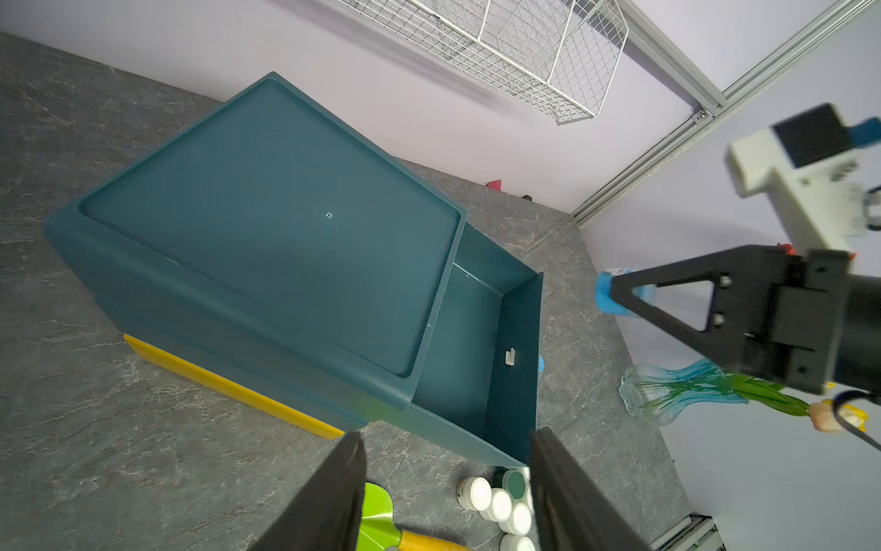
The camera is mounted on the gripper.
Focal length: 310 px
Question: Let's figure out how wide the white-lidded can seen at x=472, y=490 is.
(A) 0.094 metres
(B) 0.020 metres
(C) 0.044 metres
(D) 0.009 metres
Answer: C

